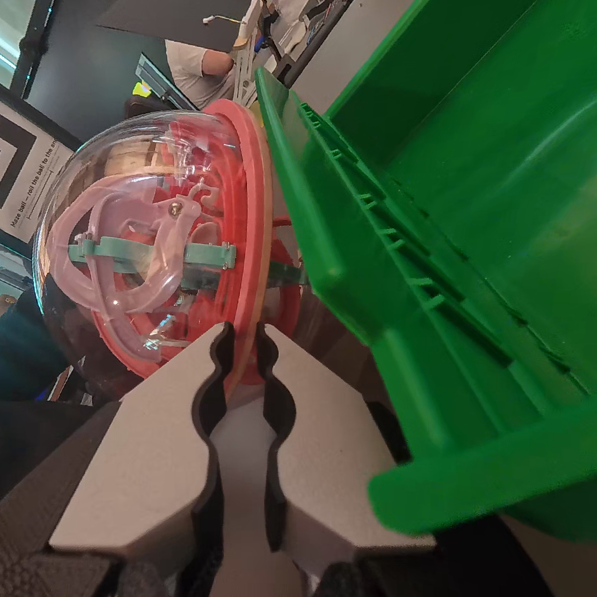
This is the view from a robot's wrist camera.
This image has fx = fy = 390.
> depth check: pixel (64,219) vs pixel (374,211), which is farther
Pixel (64,219).
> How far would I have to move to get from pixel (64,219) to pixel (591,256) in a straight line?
About 19.9 cm.
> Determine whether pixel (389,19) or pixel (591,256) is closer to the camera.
Pixel (591,256).
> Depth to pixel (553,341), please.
About 13.9 cm.
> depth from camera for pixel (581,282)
About 14.5 cm.
